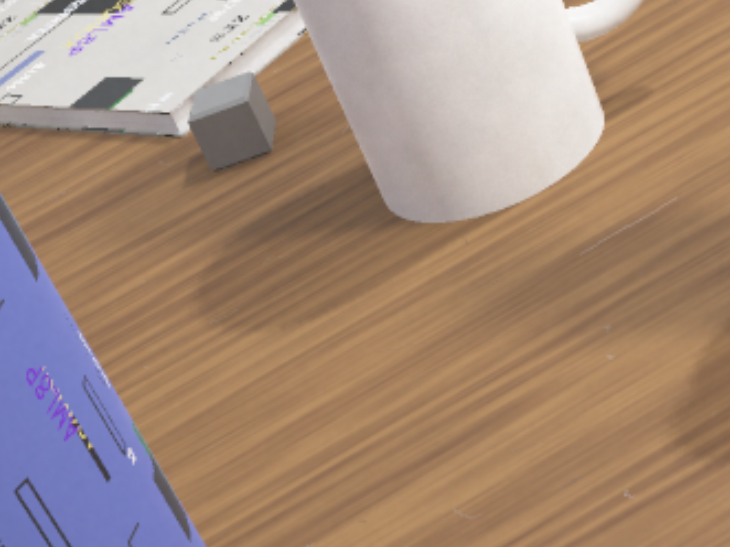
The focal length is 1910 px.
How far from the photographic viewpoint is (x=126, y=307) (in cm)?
58.5

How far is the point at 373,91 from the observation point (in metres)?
0.53

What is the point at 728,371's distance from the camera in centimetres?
43.7

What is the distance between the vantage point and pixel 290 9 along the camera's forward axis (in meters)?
0.71

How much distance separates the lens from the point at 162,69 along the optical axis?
709mm
